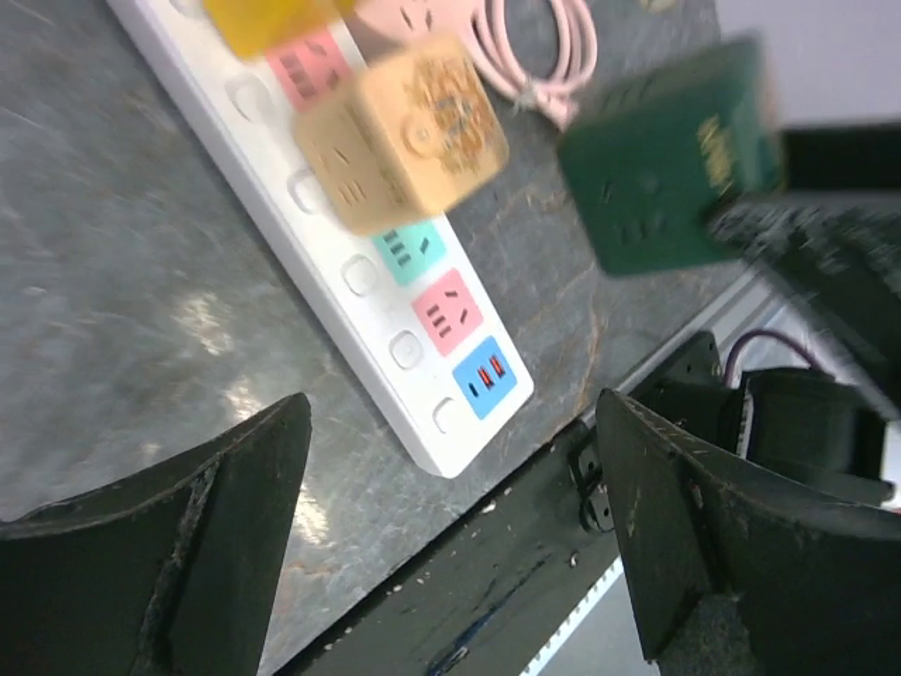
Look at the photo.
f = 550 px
Which side edge of the image does the dark green cube plug at (680, 140) manage to be nearer to than the beige cube at (404, 140), left or right?
Answer: right
Is it false or true that the dark green cube plug at (680, 140) lies on the side of the beige cube at (404, 140) opposite the left?
Answer: true
